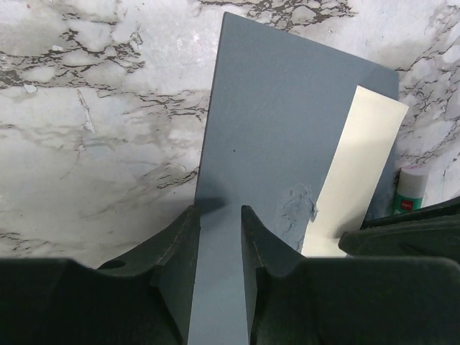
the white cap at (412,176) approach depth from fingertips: 6.0 centimetres
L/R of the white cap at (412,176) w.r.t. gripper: right
